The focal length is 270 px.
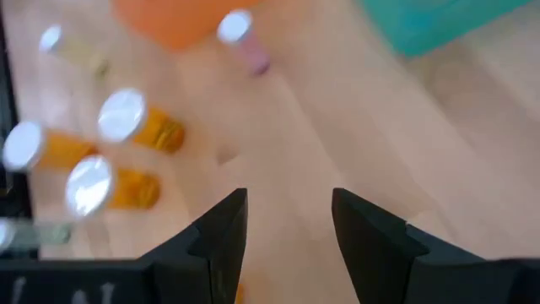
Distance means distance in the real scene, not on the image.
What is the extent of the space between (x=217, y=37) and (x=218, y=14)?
2.2 centimetres

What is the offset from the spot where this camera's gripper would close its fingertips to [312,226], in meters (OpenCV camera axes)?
(0.025, 0.042, 0.115)

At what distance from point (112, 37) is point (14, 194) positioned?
0.723ft

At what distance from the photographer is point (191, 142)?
27.5 cm

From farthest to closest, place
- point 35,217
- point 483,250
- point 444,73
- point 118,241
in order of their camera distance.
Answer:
point 35,217, point 118,241, point 444,73, point 483,250

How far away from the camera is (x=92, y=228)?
28.7cm

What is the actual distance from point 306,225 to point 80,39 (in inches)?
14.83

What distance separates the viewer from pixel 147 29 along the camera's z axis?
261 millimetres

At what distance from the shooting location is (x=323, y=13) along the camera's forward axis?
10.40 inches

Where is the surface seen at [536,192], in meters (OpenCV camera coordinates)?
(0.185, 0.027, 0.188)

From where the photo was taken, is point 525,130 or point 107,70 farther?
point 107,70

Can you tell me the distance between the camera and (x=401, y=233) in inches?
2.61

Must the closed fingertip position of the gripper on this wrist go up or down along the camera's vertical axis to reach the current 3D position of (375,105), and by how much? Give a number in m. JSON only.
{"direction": "up", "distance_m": 0.058}

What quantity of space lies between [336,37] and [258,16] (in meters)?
0.087

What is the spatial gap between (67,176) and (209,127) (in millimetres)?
186

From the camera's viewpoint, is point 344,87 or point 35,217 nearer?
point 344,87

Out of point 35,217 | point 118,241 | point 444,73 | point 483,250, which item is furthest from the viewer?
point 35,217

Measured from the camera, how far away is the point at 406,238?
0.064 m

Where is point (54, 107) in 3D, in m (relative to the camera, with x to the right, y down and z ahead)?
(-0.274, -0.058, 0.345)

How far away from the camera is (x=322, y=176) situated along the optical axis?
0.231 meters

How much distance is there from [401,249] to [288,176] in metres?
0.178

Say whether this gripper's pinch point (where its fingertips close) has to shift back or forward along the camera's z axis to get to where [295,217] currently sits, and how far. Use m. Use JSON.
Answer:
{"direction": "forward", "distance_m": 0.121}

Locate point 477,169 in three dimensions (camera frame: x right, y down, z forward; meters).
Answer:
(0.154, 0.012, 0.200)

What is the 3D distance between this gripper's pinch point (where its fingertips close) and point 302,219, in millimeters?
126

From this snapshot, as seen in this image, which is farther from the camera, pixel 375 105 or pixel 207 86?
pixel 207 86

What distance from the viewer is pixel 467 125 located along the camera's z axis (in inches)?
8.19

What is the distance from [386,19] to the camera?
0.784ft
